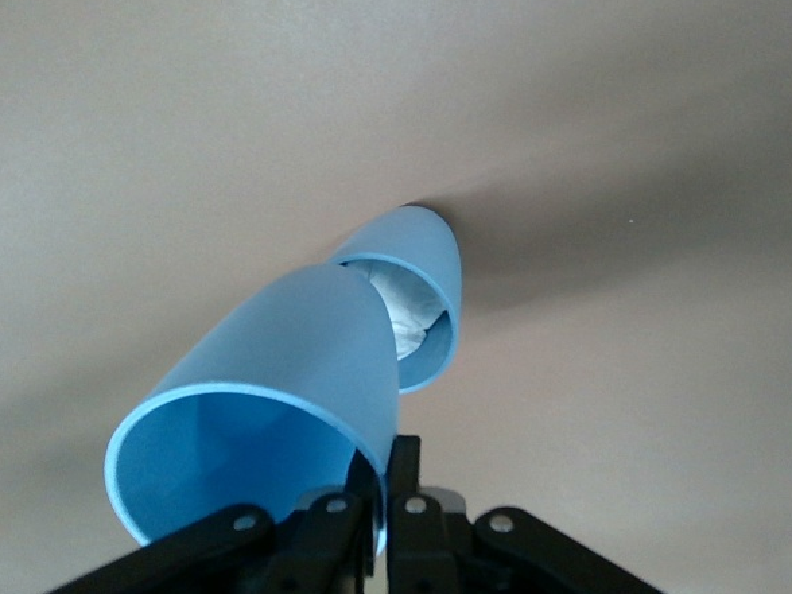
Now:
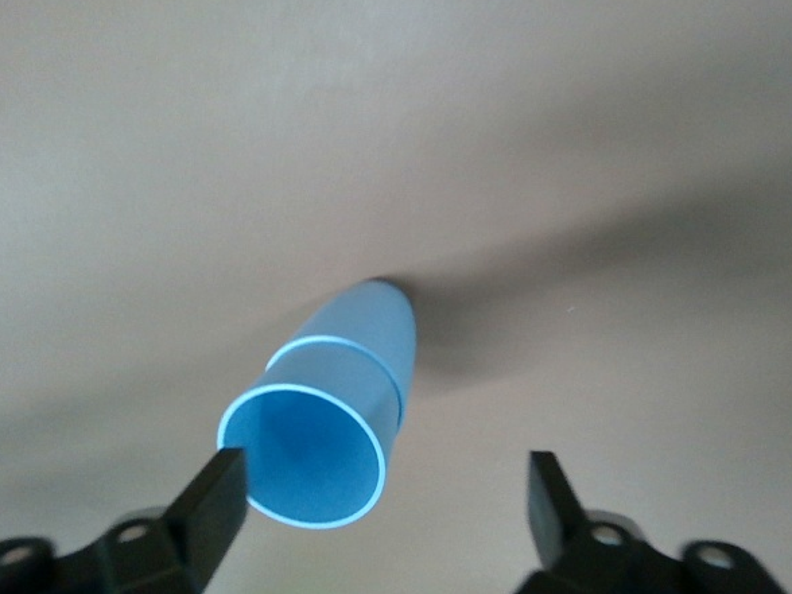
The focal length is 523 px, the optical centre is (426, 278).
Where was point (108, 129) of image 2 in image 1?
[107, 59]
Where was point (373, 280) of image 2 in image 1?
[409, 205]
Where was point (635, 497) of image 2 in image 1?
[705, 429]
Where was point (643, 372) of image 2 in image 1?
[713, 287]
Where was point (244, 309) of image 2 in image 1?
[270, 251]
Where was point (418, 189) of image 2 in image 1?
[454, 95]
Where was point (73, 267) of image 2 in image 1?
[85, 220]
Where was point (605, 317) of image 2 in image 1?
[670, 227]
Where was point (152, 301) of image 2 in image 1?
[171, 250]
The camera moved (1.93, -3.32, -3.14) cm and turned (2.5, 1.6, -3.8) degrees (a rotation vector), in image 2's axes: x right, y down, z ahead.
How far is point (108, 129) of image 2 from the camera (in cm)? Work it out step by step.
In image 1: (107, 59)
Lens distortion: small
Without the rotation = (107, 59) rotated by (-2.5, -1.6, 3.8) degrees = (107, 61)
Parallax in y = 61 - 129 = -68 px
Pixels from centre = 61 - 278 = -217 px
Depth = (focal length · move down - pixels from centre · move ahead) / parallax = (523 · (-3.32) - (-217) · (-3.14)) / (-68) = (-1736.36 - 681.38) / (-68) = -2417.74 / (-68) = 35.6 cm
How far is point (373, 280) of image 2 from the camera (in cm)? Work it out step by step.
In image 1: (409, 205)
Lens distortion: small
Without the rotation = (409, 205) rotated by (-2.5, -1.6, 3.8) degrees = (399, 227)
Parallax in y = 227 - 280 = -53 px
Pixels from centre = 227 - 278 = -51 px
Depth = (focal length · move down - pixels from centre · move ahead) / parallax = (523 · (-3.32) - (-51) · (-3.14)) / (-53) = (-1736.36 - 160.14) / (-53) = -1896.5 / (-53) = 35.8 cm
